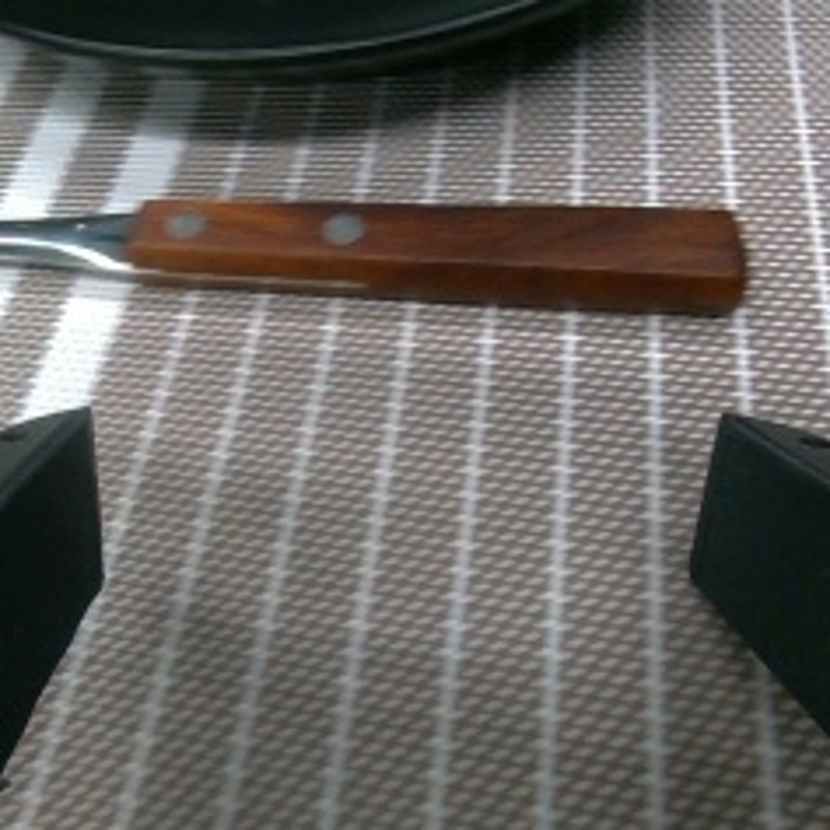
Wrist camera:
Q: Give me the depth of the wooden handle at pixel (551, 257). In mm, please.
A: 118 millimetres
